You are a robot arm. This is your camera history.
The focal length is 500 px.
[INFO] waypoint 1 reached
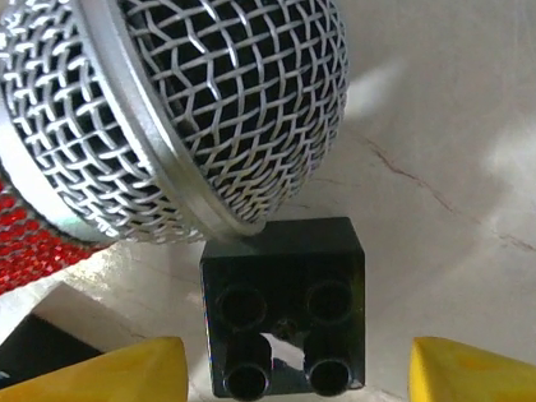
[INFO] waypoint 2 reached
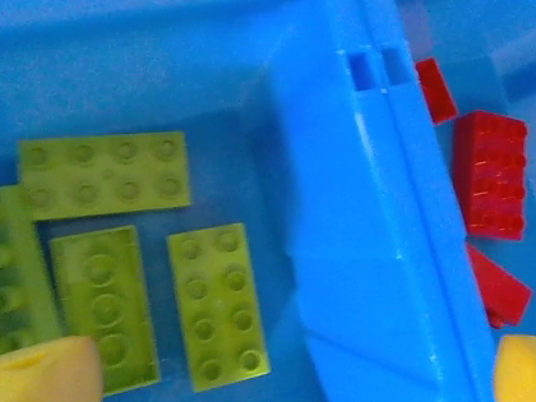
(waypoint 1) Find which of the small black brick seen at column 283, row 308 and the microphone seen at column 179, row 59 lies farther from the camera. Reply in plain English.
I'd go with the small black brick.

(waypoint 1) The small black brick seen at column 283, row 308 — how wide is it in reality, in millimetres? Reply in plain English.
Just about 29 millimeters.

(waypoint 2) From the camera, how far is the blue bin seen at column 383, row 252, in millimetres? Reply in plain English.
It's 146 millimeters away.

